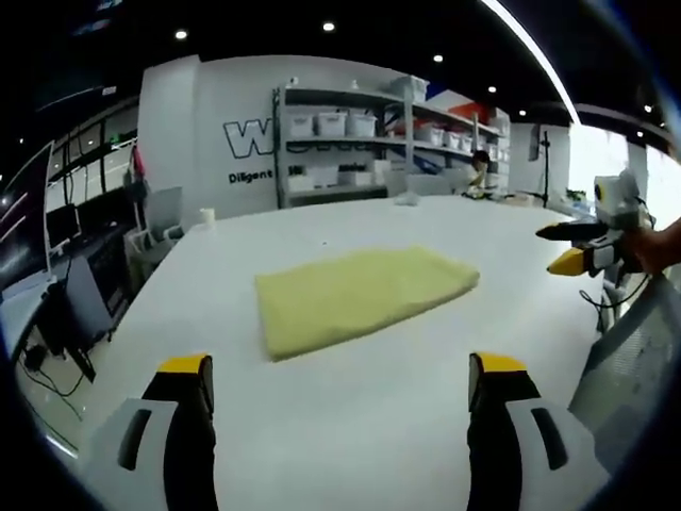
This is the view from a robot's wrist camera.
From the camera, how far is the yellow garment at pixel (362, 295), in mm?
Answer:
The yellow garment at pixel (362, 295) sits about 342 millimeters away.
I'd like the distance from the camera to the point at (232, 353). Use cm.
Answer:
Maybe 23.5 centimeters.
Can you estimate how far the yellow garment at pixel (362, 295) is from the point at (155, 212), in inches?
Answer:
92.0 inches or so.
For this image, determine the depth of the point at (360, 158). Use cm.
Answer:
The camera is 290.2 centimeters from the point at (360, 158).
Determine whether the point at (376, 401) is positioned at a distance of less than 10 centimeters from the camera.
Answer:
No.
